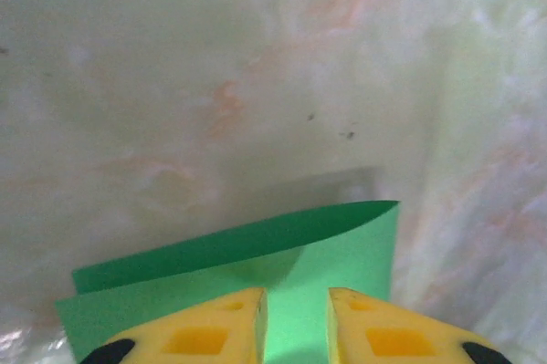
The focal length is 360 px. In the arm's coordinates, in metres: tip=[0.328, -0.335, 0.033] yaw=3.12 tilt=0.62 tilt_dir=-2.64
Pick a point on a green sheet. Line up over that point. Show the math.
Green sheet: at (358, 243)
Where the gripper would land: (278, 267)
Gap right in the picture ≈ 0.028 m
Gap up in the picture ≈ 0.003 m
Picture right, in the arm's axes = (cos(yaw), sin(yaw)) = (cos(3.12), sin(3.12)) = (-1.000, 0.022)
Picture up, in the arm's axes = (-sin(yaw), cos(yaw)) = (-0.022, -1.000)
Move = gap right × picture right + gap up × picture up = 0.028 × (-1.000, 0.022) + 0.003 × (-0.022, -1.000) = (-0.028, -0.002) m
Target = tip + move = (0.328, -0.335) + (-0.028, -0.002) = (0.300, -0.337) m
Length of the move = √((-0.028)² + (-0.002)²) = 0.028 m
Lined up already (within 0.02 m)? 0.028 ≥ 0.02, so no
